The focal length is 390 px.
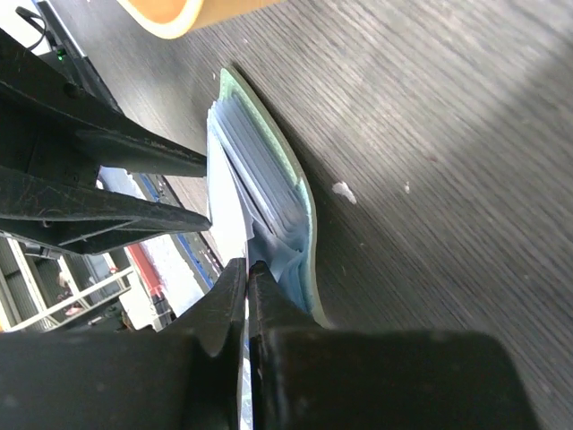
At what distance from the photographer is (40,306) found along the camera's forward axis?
3.181 meters

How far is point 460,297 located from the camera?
107 millimetres

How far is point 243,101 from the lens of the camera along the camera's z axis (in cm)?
14.7

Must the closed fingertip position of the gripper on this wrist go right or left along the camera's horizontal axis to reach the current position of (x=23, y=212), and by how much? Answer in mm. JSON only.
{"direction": "left", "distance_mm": 92}

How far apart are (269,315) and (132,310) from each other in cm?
104.7

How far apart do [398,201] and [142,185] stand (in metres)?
0.361

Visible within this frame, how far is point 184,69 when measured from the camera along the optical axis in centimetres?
19.2

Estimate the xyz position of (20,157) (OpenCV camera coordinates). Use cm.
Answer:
(-12.4, -2.7, 17.0)

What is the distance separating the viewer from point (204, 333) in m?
0.076

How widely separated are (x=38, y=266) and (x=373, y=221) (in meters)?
3.941

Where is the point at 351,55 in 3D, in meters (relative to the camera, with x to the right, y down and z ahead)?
(0.016, -0.040, 0.100)

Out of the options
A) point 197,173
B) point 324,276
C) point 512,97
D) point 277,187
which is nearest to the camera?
point 512,97

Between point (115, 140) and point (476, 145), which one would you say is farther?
point (115, 140)

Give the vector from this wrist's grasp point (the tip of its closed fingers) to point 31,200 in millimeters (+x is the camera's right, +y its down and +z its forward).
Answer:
(-90, -26, 3)

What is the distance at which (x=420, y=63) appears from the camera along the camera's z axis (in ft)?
0.280

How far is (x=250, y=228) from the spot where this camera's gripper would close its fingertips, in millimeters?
16

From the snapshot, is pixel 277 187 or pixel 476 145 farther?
pixel 277 187

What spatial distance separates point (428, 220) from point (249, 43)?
0.085 metres

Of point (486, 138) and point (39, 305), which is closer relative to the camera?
point (486, 138)

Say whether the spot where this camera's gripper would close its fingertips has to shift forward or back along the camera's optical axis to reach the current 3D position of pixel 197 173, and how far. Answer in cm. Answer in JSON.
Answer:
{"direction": "forward", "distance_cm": 6.4}

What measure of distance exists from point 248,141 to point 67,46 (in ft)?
1.290

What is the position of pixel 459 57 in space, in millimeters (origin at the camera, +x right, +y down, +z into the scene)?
(33, -30, 78)

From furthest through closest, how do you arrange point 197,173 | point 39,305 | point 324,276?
point 39,305, point 197,173, point 324,276

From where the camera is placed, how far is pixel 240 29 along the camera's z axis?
0.441 feet

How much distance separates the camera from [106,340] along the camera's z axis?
32 mm

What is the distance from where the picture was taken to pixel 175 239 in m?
0.411

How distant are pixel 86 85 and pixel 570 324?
0.455m
